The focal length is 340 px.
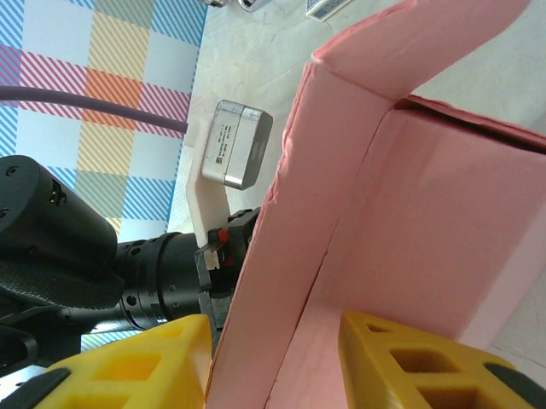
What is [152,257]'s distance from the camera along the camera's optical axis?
19.2 cm

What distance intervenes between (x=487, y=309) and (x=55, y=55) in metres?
0.631

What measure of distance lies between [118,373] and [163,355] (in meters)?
0.012

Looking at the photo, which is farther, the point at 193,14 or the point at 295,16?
the point at 193,14

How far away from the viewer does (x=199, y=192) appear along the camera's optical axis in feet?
0.575

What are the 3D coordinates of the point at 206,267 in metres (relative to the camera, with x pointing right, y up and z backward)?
(-0.029, -0.029, -0.158)

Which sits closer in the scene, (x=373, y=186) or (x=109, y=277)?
(x=373, y=186)

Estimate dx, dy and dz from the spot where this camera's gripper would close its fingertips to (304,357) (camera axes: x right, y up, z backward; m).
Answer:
(0.009, -0.008, -0.001)

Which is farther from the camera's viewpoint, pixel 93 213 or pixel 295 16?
pixel 295 16

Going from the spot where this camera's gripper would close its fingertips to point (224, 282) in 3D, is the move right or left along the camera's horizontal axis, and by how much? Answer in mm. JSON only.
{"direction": "left", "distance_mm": 23}

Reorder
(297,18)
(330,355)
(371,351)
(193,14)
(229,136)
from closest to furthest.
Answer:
(371,351) → (330,355) → (229,136) → (297,18) → (193,14)

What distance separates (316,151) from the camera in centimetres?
7.4

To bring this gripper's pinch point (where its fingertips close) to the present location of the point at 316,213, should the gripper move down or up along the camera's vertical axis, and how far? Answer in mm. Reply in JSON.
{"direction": "up", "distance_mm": 33}

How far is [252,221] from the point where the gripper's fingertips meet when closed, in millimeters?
96

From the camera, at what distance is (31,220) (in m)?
0.136

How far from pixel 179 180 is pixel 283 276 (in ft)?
1.786

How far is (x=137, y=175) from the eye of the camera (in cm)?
63.6

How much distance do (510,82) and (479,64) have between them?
0.021 m

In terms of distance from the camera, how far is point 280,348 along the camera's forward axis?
3.65 inches

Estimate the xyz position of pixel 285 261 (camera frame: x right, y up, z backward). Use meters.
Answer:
(0.004, -0.014, -0.082)

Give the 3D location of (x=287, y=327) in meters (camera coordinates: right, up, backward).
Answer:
(0.005, -0.033, -0.090)

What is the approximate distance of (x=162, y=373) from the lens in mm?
62

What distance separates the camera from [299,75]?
0.309 metres

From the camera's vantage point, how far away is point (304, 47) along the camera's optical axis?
0.307 m

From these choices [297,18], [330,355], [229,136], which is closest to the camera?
[330,355]

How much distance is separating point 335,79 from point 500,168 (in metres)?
0.042

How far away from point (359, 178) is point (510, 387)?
4.9cm
